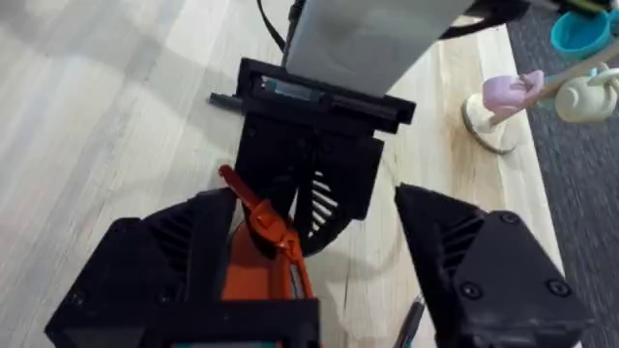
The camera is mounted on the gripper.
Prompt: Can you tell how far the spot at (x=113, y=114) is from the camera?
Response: I'd say 12.4 in.

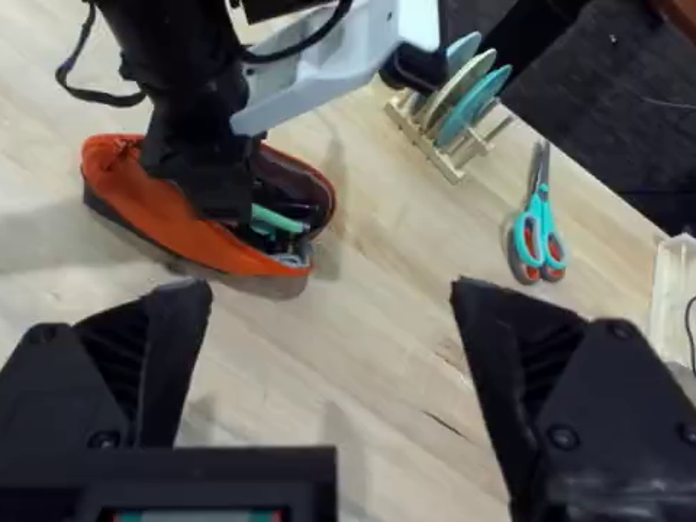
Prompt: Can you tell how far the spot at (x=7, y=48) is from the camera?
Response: I'd say 19.6 in.

